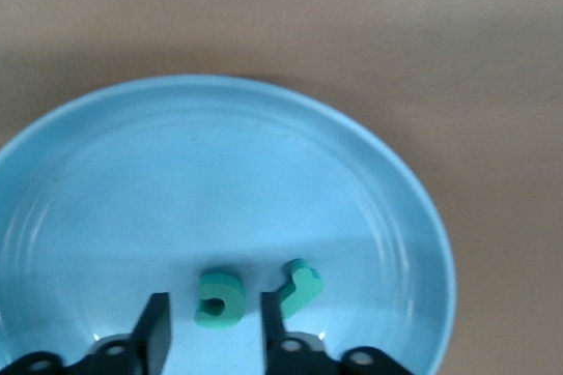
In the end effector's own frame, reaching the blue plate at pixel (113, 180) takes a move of 4 centimeters left, 6 centimeters up and 0 centimeters back.
